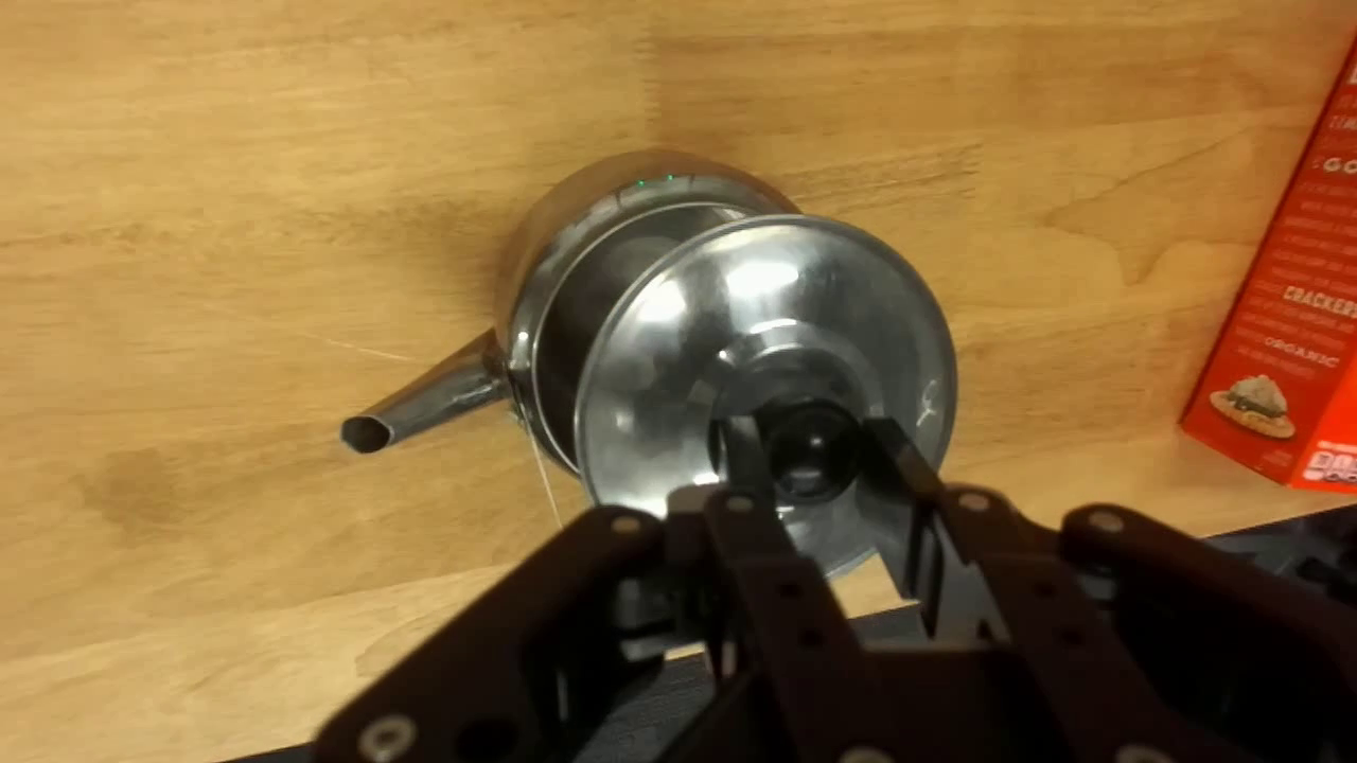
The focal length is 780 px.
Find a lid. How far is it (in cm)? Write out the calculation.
Location: (779, 314)
Endpoints: (579, 389), (944, 325)
Size in pixels = √((944 - 579)² + (389 - 325)²) = 371 px
Actual size ≈ 8.9 cm
Distance from the camera = focal length · actual size / size in pixels = 780 · 8.9 / 371 = 18.7 cm
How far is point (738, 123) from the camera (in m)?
0.282
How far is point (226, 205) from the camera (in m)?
0.252
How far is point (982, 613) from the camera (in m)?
0.105
